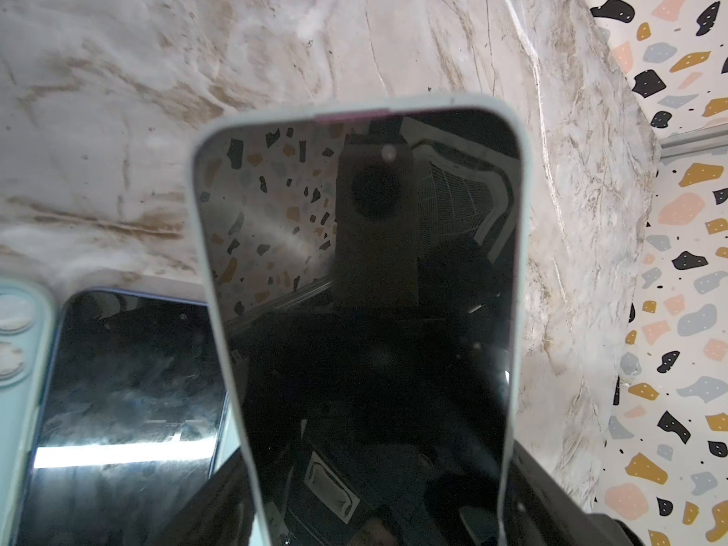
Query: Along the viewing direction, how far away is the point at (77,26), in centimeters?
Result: Somewhere near 13.7cm.
